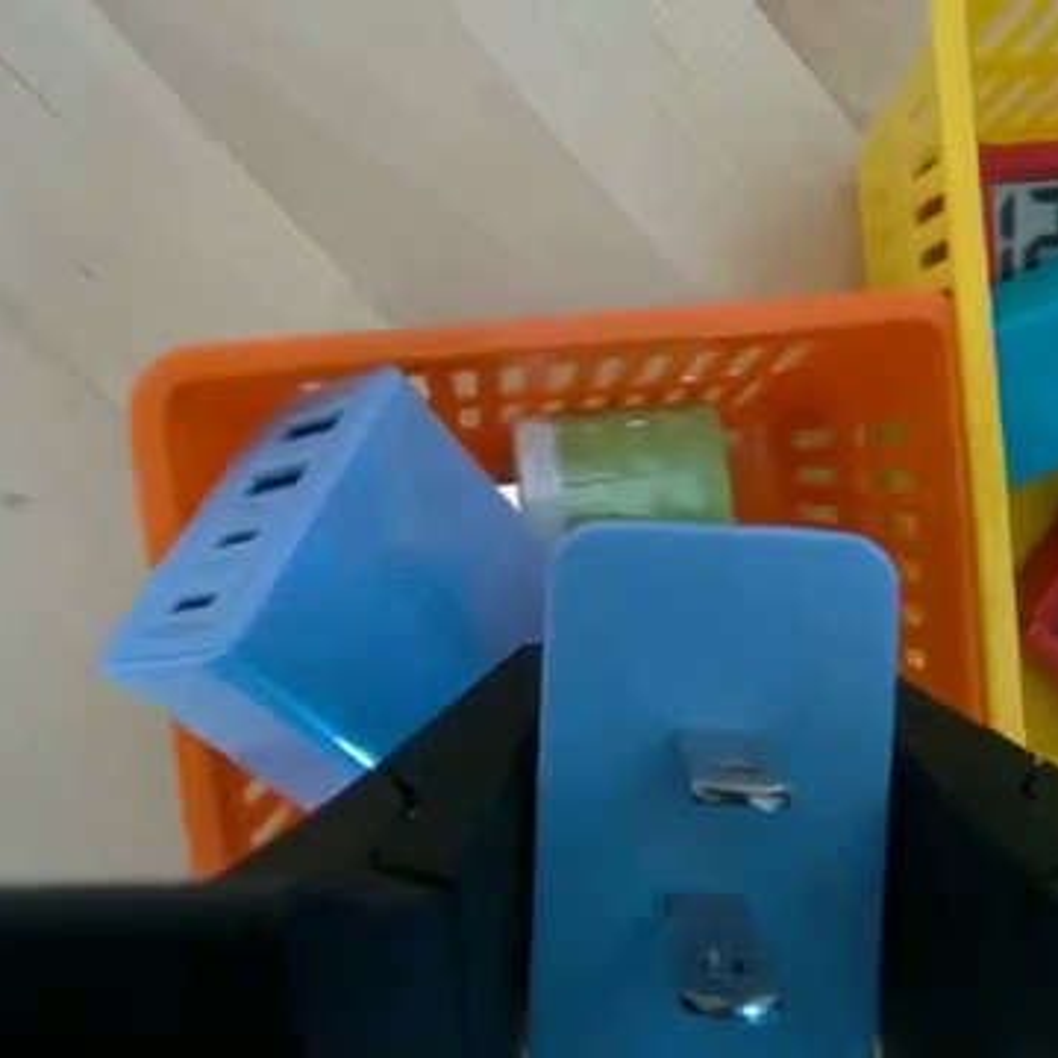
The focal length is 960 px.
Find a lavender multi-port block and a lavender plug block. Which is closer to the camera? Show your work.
Lavender multi-port block: at (295, 621), depth ≈ 10.3 cm
Lavender plug block: at (712, 630), depth ≈ 7.5 cm
Comparison: 7.5 < 10.3
Closer to the camera: lavender plug block
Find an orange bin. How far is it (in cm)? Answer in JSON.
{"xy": [207, 415], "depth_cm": 12.6}
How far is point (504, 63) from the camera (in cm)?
17.7
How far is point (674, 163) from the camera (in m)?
0.182
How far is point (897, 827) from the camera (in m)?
0.078
